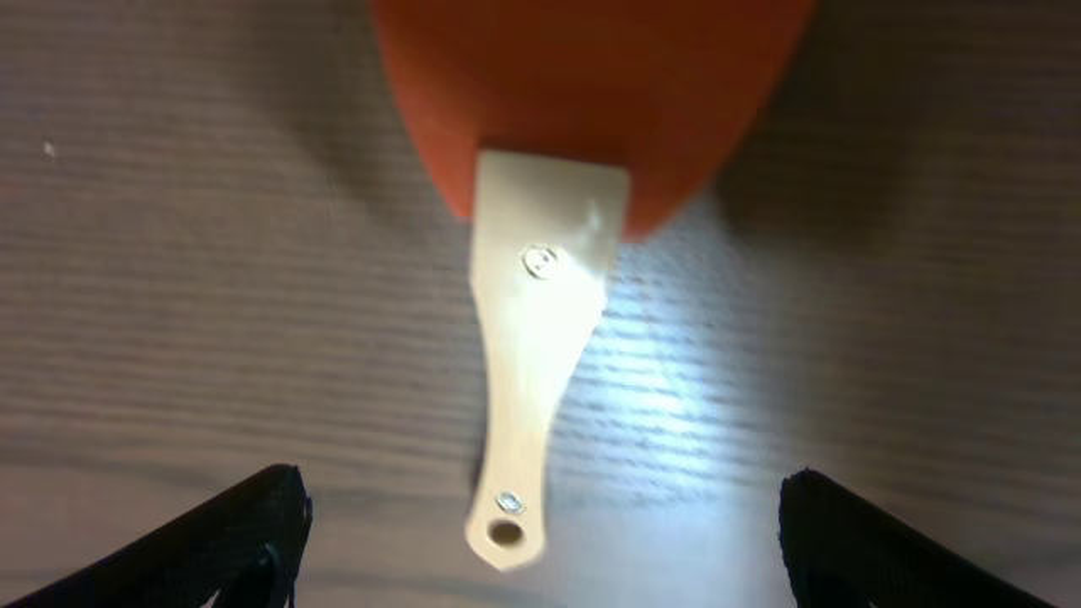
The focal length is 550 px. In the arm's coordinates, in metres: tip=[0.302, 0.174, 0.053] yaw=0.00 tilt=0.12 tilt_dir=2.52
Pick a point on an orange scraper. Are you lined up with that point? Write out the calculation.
Orange scraper: at (580, 102)
Where the gripper would land: (560, 361)
Offset right in the picture ≈ 0.003 m
Offset up in the picture ≈ 0.063 m
Picture right, in the arm's axes = (cos(yaw), sin(yaw)) = (cos(0.00), sin(0.00)) = (1.000, 0.000)
Picture up, in the arm's axes = (-sin(yaw), cos(yaw)) = (0.000, 1.000)
Move = offset right * picture right + offset up * picture up = 0.003 * (1.000, 0.000) + 0.063 * (0.000, 1.000) = (0.003, 0.063) m
Goal = tip + move = (0.302, 0.174) + (0.003, 0.063) = (0.305, 0.237) m
Distance to move = sqrt(0.003^2 + 0.063^2) = 0.063 m
Lined up (within 0.02 m)? 0.063 >= 0.02, so no
